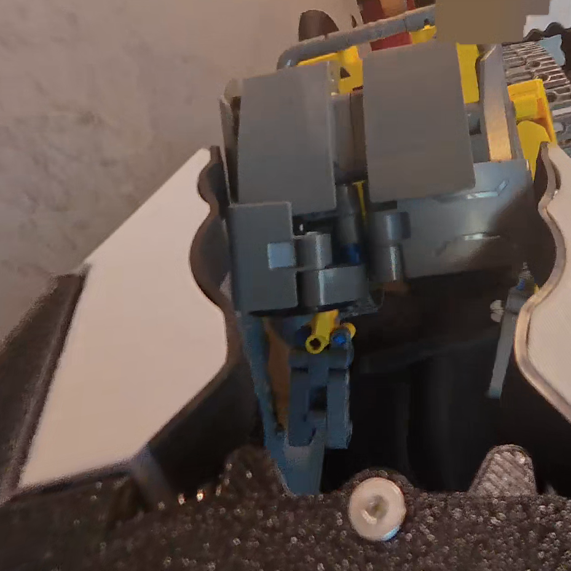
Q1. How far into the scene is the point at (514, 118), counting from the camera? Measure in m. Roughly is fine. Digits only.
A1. 0.11

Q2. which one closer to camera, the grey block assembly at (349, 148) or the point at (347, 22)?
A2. grey block assembly at (349, 148)

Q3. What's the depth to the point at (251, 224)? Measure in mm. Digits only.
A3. 117

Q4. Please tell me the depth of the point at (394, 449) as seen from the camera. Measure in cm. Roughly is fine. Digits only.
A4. 27

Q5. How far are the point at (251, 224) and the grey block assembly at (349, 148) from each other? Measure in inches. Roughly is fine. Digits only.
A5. 1

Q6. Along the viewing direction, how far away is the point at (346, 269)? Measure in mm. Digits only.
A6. 118

